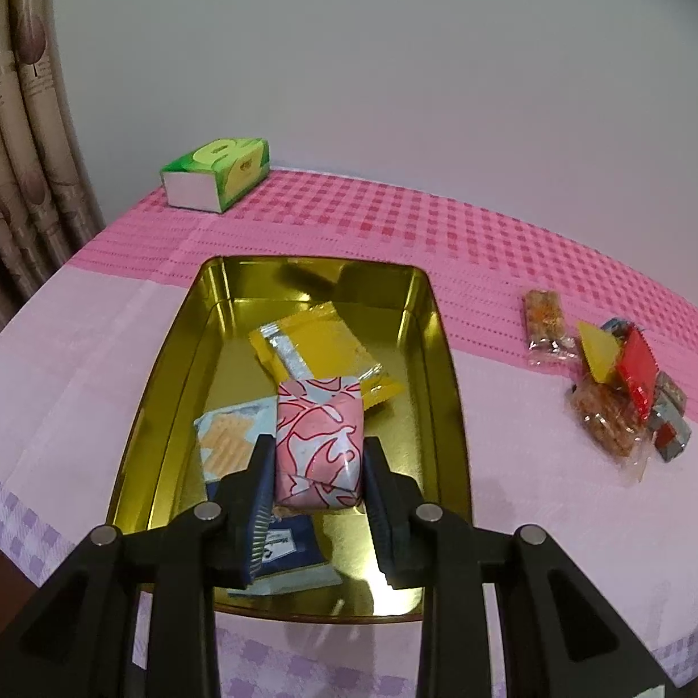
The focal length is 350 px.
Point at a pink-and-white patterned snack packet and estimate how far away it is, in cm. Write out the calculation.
Pixel: (318, 414)
Edges: (276, 442), (361, 443)
Apparent span = √((361 − 276)² + (443 − 442)²) = 85 px
True span ≈ 2.9 cm
Depth = focal length × true span / apparent span = 350 × 2.9 / 85 = 11.9 cm
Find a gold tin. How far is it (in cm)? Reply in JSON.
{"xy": [204, 368], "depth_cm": 24.6}
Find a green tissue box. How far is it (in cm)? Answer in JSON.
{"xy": [217, 173], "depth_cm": 36.4}
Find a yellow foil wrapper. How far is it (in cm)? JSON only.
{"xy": [305, 345], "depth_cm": 23.9}
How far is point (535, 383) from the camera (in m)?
0.247
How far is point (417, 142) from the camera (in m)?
0.407
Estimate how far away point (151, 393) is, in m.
0.182
